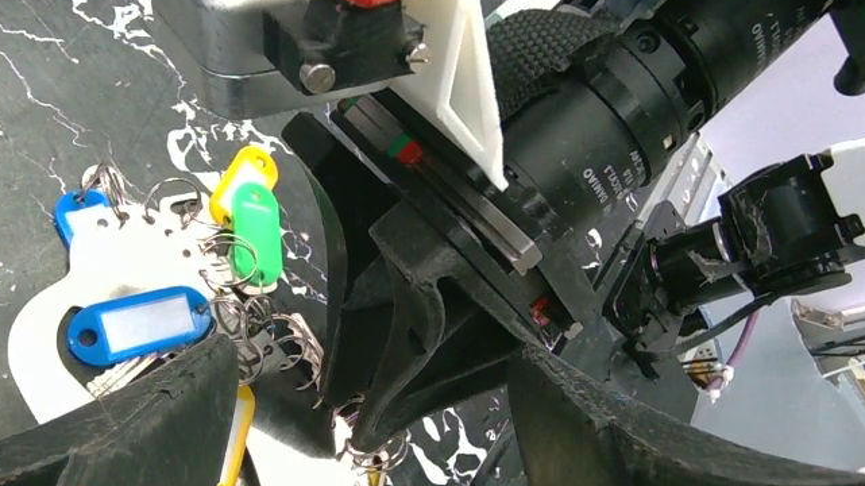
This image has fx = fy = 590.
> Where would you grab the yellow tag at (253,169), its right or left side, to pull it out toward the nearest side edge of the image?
Left
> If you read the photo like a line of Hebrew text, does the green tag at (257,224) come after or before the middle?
After
